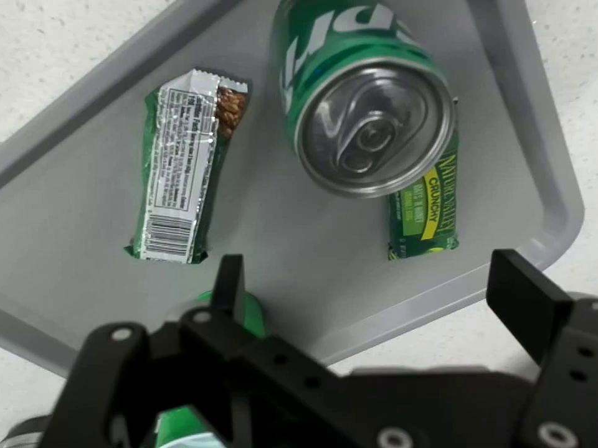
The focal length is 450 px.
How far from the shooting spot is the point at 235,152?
0.273m

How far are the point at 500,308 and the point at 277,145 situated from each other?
0.161m

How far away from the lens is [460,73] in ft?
0.842

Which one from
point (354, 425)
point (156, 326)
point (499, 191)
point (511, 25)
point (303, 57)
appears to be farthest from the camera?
point (156, 326)

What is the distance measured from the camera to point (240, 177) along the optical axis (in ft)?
0.938

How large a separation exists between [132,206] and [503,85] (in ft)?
0.772

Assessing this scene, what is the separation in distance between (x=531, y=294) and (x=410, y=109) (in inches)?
2.65

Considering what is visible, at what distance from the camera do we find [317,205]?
1.007 ft

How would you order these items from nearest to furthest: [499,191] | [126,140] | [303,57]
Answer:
1. [303,57]
2. [126,140]
3. [499,191]

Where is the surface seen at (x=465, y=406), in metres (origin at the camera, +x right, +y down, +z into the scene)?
(0.031, 0.034, 0.086)

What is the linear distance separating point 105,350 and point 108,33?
183 mm

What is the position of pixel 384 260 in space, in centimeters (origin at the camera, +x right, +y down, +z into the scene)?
(6.5, 2.8, 34.9)

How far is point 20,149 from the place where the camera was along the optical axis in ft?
0.790

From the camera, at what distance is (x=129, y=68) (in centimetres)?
22.0

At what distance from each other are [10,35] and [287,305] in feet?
0.850

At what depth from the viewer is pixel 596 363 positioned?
3.48 inches

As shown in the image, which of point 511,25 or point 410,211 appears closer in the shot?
point 511,25

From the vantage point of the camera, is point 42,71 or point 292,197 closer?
point 42,71

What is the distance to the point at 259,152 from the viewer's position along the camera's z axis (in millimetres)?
275

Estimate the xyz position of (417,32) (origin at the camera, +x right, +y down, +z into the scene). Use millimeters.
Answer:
(61, -100, 239)

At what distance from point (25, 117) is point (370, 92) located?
0.668ft

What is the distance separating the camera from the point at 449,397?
8.8 centimetres

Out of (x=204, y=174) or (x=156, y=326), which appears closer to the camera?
(x=204, y=174)
